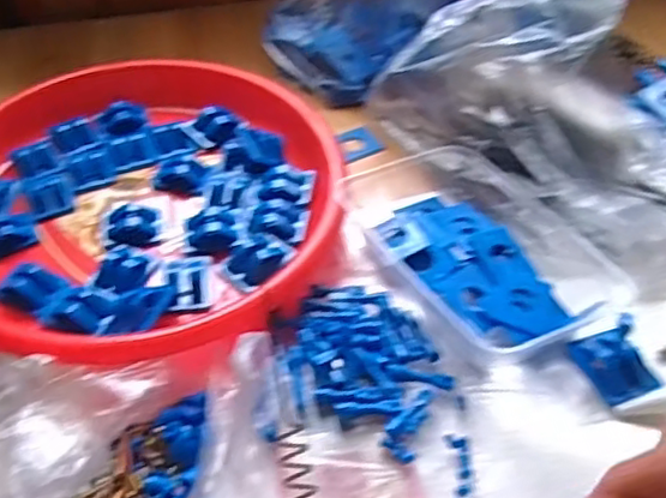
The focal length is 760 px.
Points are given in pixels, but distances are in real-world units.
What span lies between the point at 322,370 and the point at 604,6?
0.993 ft

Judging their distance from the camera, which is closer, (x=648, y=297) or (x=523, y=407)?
(x=523, y=407)

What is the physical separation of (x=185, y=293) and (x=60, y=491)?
5.96 inches

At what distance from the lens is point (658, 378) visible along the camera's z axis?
18.11 inches

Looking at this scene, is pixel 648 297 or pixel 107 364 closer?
pixel 107 364

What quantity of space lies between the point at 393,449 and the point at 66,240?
0.266m

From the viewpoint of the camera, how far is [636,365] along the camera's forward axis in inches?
17.95

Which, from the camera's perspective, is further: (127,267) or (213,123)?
(213,123)

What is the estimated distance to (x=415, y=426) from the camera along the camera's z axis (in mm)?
428

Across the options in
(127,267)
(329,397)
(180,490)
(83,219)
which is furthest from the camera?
(83,219)

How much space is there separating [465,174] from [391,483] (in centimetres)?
23.0

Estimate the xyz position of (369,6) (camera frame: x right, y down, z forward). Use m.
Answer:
(0.030, -0.204, 0.629)

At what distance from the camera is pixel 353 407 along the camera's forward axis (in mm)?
431

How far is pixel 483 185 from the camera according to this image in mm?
539

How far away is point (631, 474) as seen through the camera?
0.780 feet

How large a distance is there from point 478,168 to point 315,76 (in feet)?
0.600

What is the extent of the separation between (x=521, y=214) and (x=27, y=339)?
1.079 feet

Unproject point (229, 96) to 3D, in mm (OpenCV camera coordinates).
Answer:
(-86, -127, 617)

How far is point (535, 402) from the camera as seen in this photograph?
1.494 feet

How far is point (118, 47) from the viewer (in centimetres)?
73.3

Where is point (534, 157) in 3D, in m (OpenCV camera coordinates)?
(0.134, -0.062, 0.525)

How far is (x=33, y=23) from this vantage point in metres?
0.770

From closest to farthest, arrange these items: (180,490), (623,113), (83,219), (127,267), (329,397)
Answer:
(180,490) < (329,397) < (127,267) < (83,219) < (623,113)
